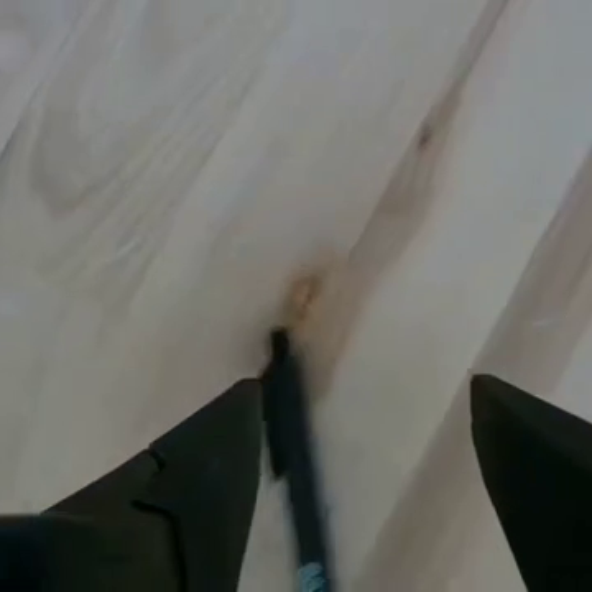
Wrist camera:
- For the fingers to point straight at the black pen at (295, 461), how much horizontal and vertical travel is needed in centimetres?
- 1.5 cm to the left, 4.1 cm down
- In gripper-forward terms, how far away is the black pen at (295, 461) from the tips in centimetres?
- 3.3 cm
